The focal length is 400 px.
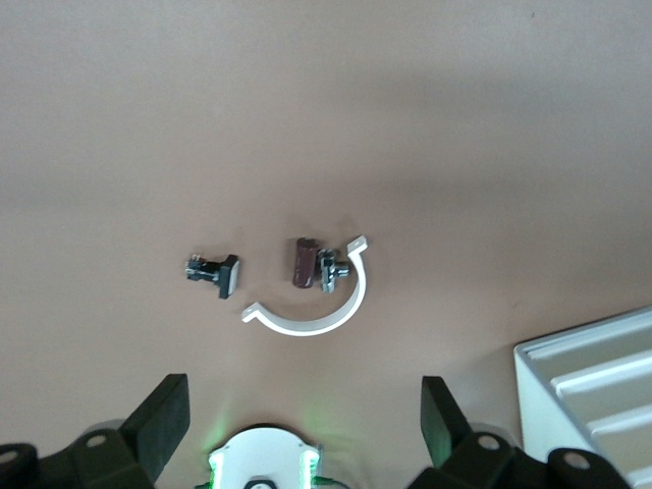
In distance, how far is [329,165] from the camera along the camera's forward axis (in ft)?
1.545

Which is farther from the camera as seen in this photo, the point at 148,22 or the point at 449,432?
the point at 148,22

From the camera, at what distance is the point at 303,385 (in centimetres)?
63.7

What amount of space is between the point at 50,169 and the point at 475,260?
1.783 feet

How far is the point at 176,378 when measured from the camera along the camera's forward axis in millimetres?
147

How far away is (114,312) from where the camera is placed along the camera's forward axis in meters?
0.542

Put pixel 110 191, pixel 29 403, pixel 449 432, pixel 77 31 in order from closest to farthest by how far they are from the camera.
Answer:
pixel 449 432, pixel 77 31, pixel 110 191, pixel 29 403

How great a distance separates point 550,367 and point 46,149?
0.734m

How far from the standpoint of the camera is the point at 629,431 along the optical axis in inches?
19.17

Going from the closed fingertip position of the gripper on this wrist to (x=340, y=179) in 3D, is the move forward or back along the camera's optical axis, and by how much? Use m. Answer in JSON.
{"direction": "forward", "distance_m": 0.316}

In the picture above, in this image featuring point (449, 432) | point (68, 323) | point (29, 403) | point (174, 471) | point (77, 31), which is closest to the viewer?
point (449, 432)

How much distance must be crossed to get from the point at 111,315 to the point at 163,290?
0.086 m

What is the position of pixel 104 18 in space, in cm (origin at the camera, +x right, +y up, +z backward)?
(-22.0, 22.5, -38.3)

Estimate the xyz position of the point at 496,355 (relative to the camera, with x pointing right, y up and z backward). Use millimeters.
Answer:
(274, -174, -643)

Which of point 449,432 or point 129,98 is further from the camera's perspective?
point 129,98

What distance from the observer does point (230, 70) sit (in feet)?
1.358

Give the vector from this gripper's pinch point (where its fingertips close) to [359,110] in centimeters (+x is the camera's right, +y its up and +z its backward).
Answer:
(4.4, 21.8, -28.0)

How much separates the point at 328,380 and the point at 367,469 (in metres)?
0.253

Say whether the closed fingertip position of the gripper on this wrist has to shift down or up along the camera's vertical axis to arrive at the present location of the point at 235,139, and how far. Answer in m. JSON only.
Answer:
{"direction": "up", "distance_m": 0.187}

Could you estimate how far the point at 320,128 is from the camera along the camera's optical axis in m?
0.450

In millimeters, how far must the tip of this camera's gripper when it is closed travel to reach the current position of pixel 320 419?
563

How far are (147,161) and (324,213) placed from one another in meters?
0.216

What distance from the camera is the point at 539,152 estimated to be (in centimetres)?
48.5

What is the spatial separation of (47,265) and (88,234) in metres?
0.074

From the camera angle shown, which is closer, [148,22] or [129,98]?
[148,22]

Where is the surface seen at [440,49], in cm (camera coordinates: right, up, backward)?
(12.0, 21.4, -42.1)

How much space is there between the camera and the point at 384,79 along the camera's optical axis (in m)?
0.431
